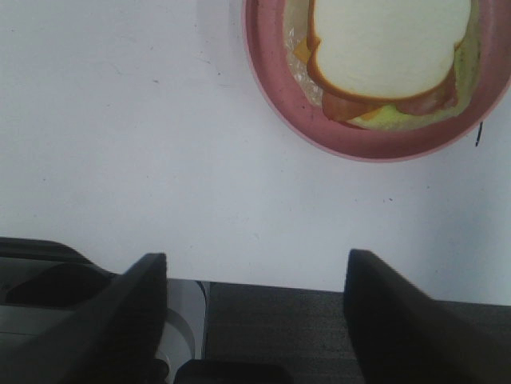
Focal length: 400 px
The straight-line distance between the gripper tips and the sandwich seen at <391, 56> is 20.8 cm.
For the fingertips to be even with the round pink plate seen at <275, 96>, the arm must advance 21.1 cm.
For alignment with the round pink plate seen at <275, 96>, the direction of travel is right.
